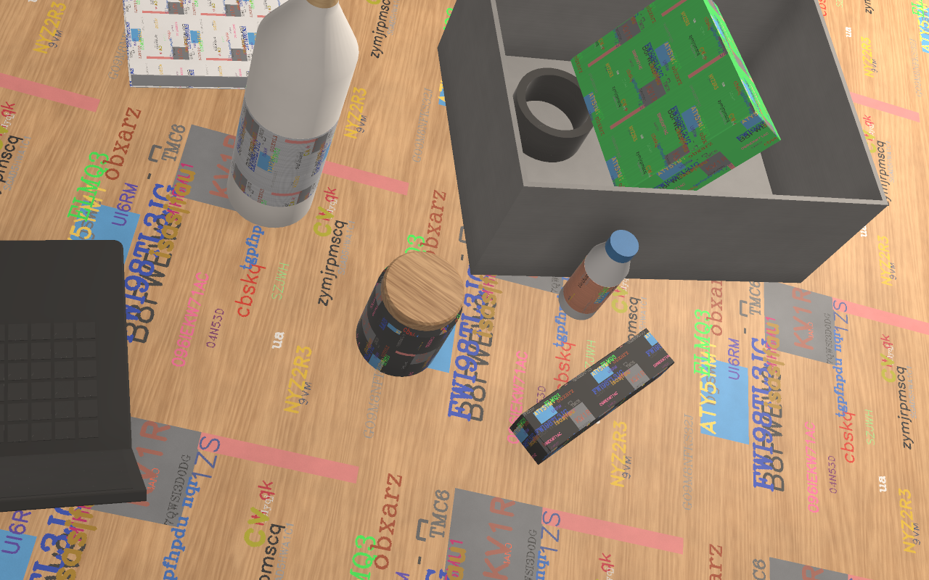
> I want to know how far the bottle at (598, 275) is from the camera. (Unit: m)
1.127 m
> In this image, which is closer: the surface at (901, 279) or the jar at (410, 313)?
the jar at (410, 313)
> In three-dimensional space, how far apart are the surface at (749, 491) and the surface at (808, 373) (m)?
0.172 m
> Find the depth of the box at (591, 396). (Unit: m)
1.118 m
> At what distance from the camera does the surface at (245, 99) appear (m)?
1.022 m
